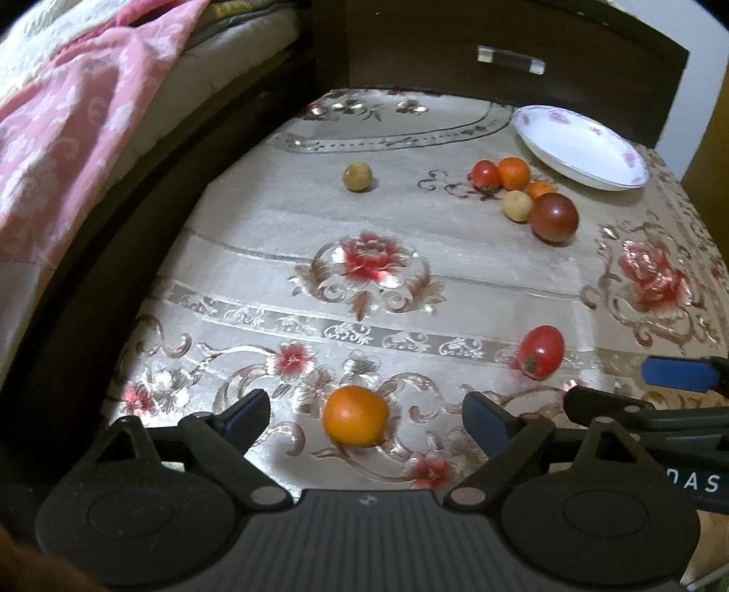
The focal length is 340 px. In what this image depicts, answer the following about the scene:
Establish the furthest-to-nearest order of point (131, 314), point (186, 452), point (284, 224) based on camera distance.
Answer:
point (284, 224) > point (131, 314) > point (186, 452)

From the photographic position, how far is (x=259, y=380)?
0.630 feet

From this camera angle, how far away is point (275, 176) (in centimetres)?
29.5

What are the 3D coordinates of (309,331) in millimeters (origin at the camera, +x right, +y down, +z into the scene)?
(-36, 10, 211)

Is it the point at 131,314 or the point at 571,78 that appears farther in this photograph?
the point at 571,78

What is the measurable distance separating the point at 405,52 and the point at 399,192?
26.0cm

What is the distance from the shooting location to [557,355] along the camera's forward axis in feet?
0.583

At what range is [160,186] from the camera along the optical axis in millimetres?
208

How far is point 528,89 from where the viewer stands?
35.5cm

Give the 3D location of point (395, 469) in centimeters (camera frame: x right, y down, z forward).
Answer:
(1.5, 8.1, 16.6)

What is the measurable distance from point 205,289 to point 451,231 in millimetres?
193

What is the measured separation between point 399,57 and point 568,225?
33.4 cm

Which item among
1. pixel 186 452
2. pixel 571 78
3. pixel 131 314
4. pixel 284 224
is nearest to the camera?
pixel 186 452

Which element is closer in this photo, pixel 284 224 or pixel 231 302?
pixel 231 302

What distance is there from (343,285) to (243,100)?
251 millimetres

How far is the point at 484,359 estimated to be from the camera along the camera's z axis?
200 mm

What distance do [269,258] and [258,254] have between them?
0.010 m

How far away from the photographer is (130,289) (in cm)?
19.4

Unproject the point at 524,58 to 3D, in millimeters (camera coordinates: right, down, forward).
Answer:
(204, -331, 308)

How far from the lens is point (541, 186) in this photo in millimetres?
263

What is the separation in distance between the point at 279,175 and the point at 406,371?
8.71 inches

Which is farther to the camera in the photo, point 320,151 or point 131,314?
point 320,151

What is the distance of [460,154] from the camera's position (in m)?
0.326
